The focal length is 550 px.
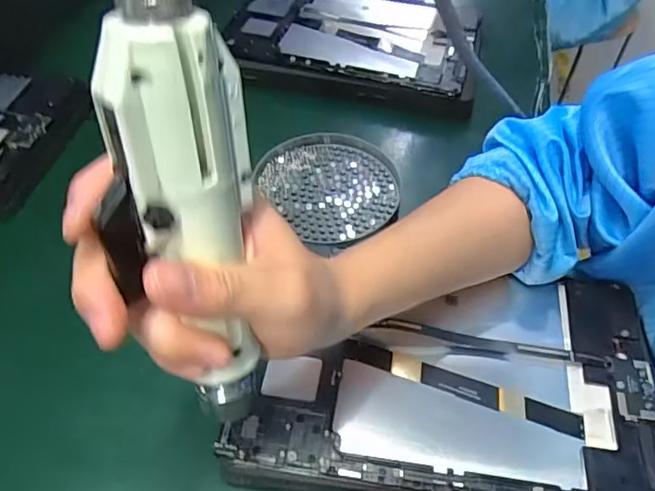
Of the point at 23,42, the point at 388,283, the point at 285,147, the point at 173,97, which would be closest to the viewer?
the point at 173,97

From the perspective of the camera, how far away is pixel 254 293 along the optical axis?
20.0 cm

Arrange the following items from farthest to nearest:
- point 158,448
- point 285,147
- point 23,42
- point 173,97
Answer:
point 23,42 → point 285,147 → point 158,448 → point 173,97

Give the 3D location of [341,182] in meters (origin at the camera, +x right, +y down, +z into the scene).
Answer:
(0.012, -0.051, 0.441)

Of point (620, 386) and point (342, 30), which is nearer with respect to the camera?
point (620, 386)

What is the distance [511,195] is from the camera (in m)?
0.327

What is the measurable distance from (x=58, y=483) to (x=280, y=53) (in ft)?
1.290

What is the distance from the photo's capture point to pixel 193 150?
175 mm

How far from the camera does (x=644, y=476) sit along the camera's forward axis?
11.34 inches

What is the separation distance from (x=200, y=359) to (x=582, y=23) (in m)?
1.090

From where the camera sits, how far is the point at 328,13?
56.6cm

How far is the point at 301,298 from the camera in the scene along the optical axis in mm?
211

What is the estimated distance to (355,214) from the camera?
1.379 ft

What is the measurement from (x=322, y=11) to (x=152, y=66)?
0.455m

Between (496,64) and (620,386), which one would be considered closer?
(620,386)

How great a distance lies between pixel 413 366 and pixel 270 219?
15.0 centimetres

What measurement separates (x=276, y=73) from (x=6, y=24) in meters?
0.724

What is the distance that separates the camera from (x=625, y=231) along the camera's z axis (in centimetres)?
31.6

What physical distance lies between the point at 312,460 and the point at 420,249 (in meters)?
0.127

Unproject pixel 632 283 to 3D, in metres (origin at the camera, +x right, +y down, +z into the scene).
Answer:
(0.202, 0.025, 0.357)

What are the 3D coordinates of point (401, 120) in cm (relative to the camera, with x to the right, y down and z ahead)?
(7.0, -11.8, 51.7)

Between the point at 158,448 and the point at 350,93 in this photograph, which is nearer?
the point at 158,448

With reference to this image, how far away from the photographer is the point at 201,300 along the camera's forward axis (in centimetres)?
18.5
